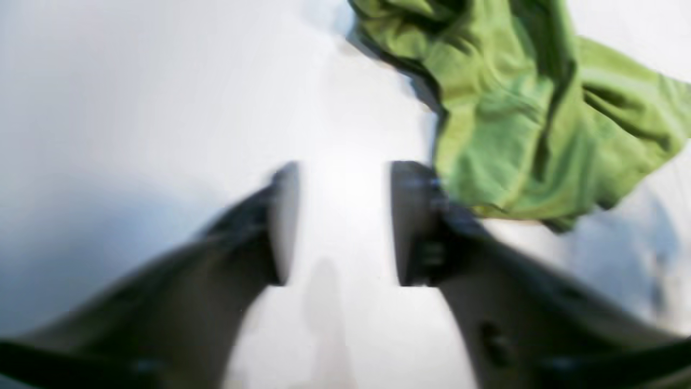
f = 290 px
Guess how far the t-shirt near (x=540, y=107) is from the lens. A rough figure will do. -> 22 centimetres
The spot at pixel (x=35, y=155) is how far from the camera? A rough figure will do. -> 18 centimetres
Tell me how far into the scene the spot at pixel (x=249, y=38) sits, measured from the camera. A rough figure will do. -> 22 centimetres
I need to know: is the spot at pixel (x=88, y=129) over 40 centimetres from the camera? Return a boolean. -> false
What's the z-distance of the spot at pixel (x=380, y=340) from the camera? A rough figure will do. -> 19 centimetres
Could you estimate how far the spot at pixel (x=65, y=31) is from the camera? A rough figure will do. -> 20 centimetres
